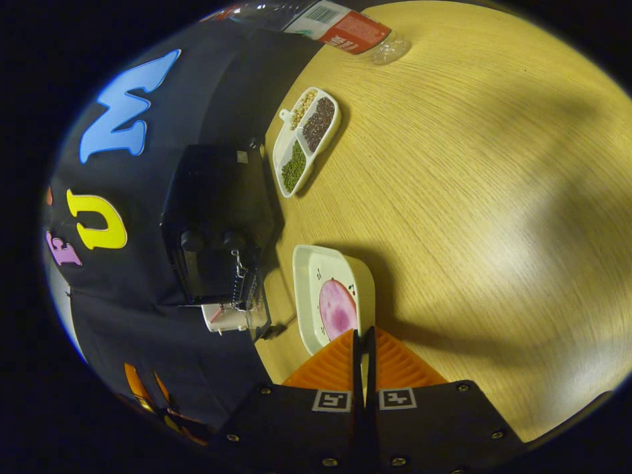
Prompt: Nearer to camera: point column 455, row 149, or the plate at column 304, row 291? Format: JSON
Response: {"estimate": "point column 455, row 149"}

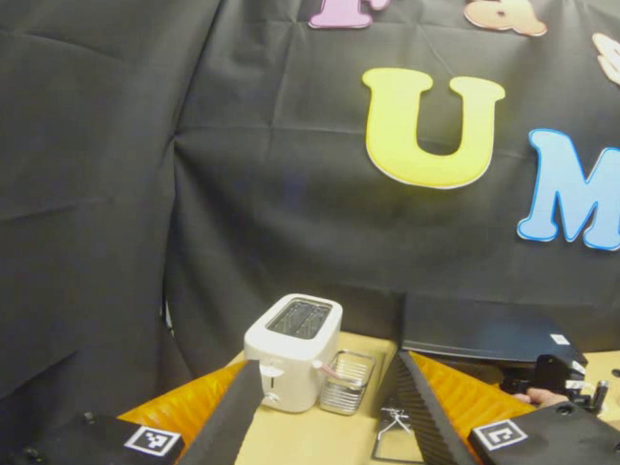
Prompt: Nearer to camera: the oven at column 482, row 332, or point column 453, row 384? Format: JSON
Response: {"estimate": "point column 453, row 384"}

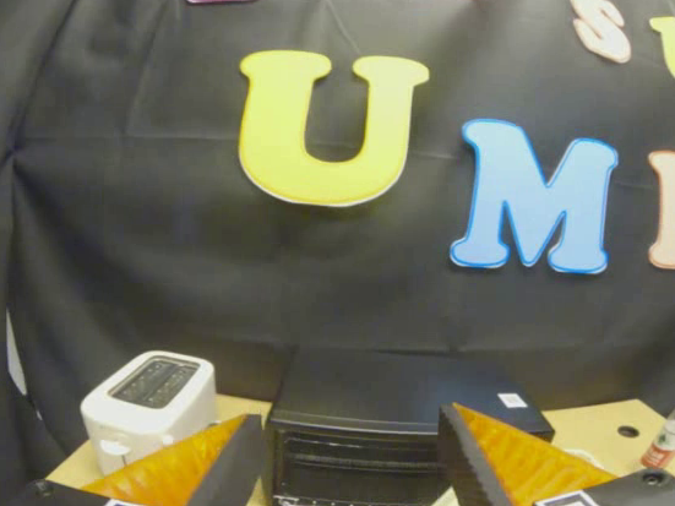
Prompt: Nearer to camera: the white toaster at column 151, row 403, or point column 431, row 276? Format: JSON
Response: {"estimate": "white toaster at column 151, row 403"}

